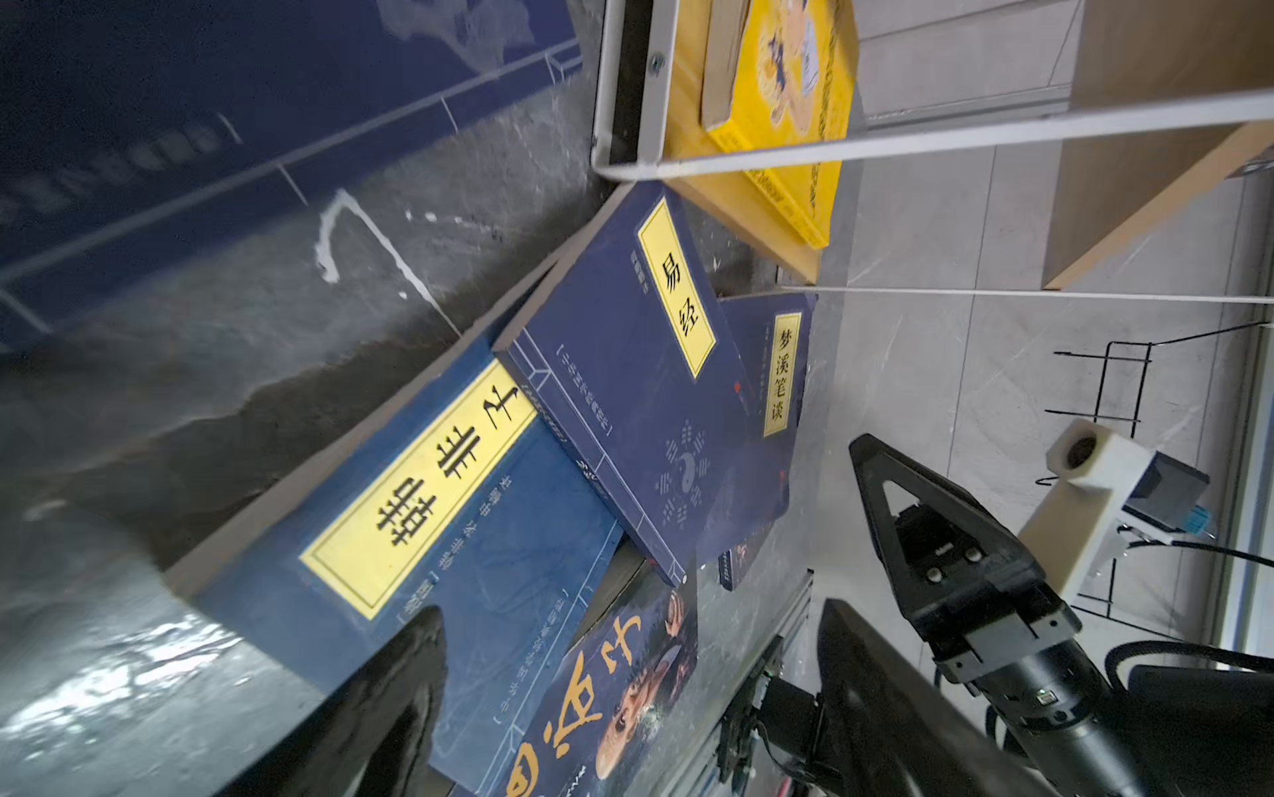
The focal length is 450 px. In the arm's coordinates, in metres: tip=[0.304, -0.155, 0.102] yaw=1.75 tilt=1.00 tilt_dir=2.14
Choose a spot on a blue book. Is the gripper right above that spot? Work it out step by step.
Blue book: pixel (426, 539)
Spot straight below the gripper: (430, 537)
Gap right in the image ≈ -0.002 m
Gap up in the image ≈ 0.000 m
Image right, in the arm's axes = (cos(yaw), sin(yaw)) = (cos(1.75), sin(1.75)) = (-0.178, 0.984)
Image up, in the arm's axes = (-sin(yaw), cos(yaw)) = (-0.984, -0.178)
Move = gap right × image right + gap up × image up = -0.002 × (-0.178, 0.984) + 0.000 × (-0.984, -0.178) = (0.000, -0.002) m
New position = tip + move = (0.304, -0.155) + (0.000, -0.002) = (0.304, -0.157) m
Length of the move = √(0.000² + (-0.002)²) = 0.002 m
Lined up (within 0.02 m)? 0.002 < 0.02, so yes
